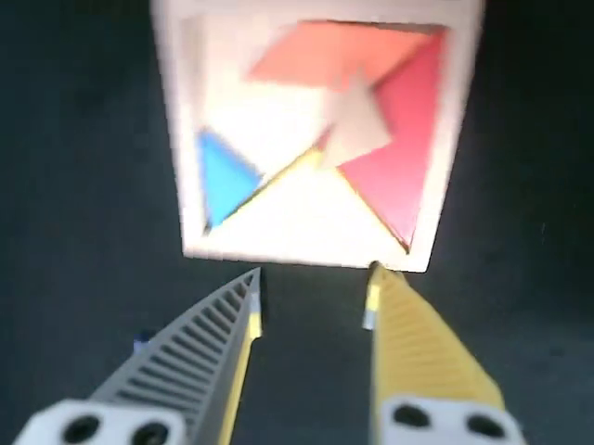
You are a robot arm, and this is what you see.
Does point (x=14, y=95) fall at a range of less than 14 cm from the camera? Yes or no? No
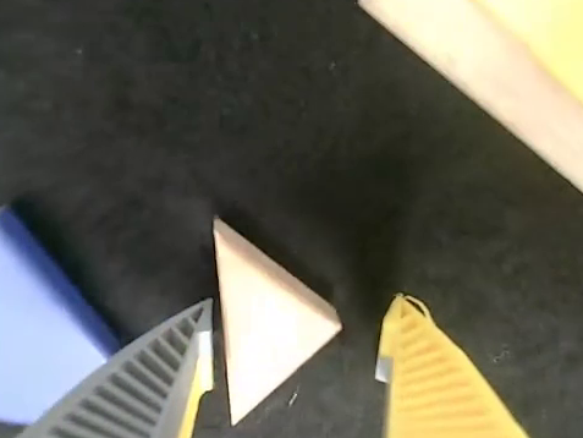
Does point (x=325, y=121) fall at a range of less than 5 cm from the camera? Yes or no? No
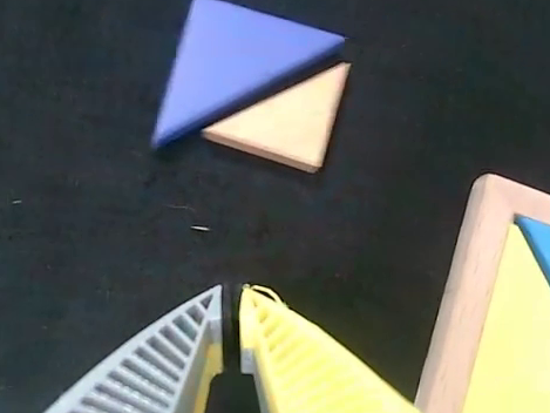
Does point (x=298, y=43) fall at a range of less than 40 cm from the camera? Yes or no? Yes
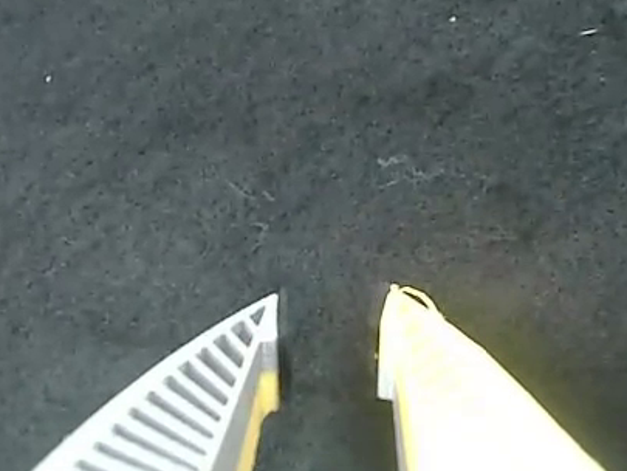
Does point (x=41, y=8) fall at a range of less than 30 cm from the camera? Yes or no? Yes
